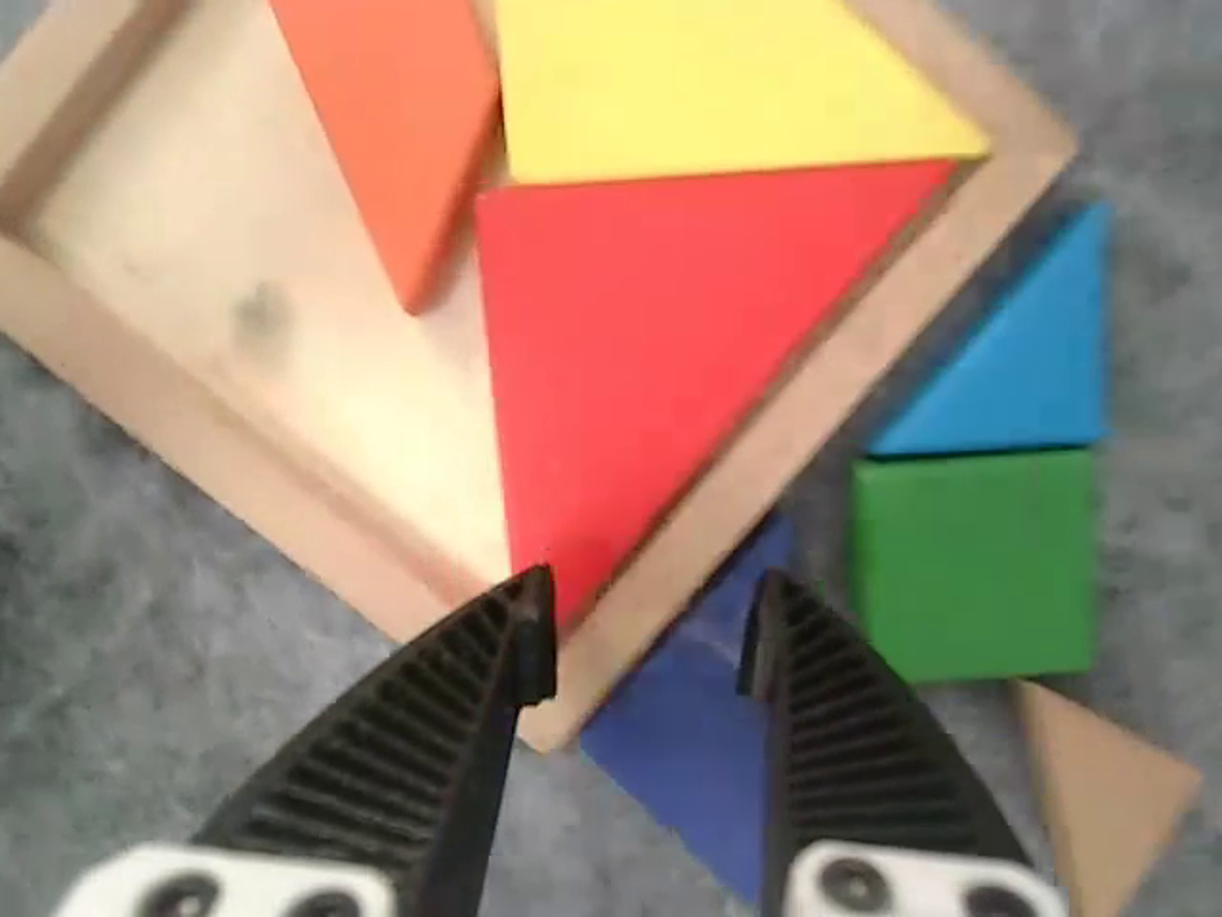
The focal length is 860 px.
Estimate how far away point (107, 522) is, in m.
0.142
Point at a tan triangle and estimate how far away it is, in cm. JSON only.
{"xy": [1108, 812], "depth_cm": 14.2}
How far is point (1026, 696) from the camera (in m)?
0.142
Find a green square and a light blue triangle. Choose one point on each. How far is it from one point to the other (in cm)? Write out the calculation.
Green square: pixel (974, 562), depth ≈ 13.5 cm
Light blue triangle: pixel (1022, 352), depth ≈ 13.1 cm
Difference in the image plane ≈ 3.3 cm
Depth difference = 13.5 - 13.1 = 0.4 cm
Distance = √(difference in the image plane² + depth difference²) = √(3.3² + 0.4²) = 3.3 cm
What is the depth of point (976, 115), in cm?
12.8
